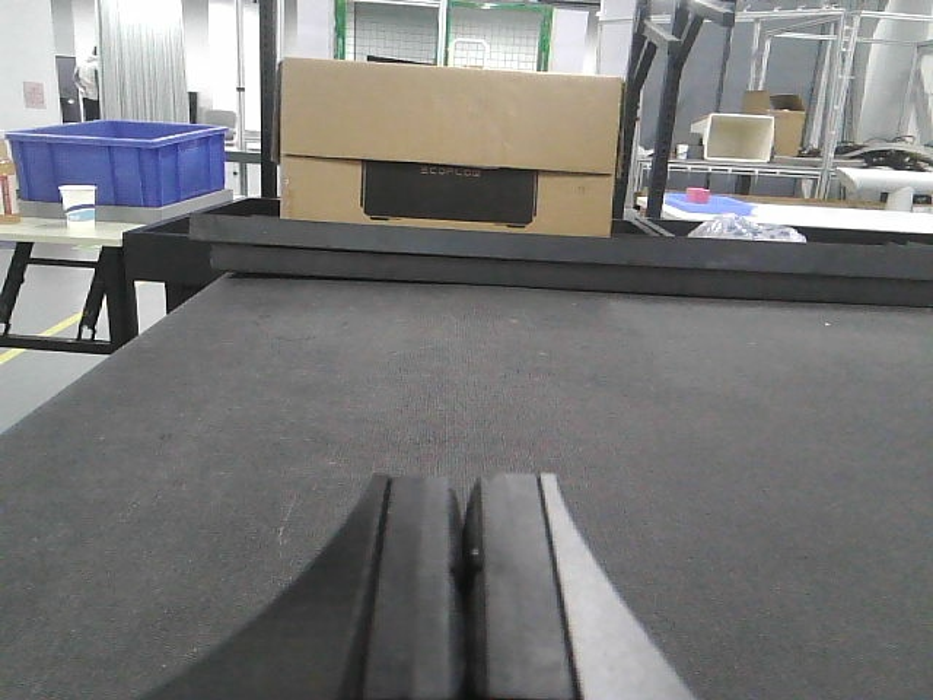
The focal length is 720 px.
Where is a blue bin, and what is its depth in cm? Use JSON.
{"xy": [120, 161], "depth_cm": 144.0}
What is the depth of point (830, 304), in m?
0.970
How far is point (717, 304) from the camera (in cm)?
94.3
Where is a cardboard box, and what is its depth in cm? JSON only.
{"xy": [451, 145], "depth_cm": 94.4}
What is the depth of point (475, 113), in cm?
93.9
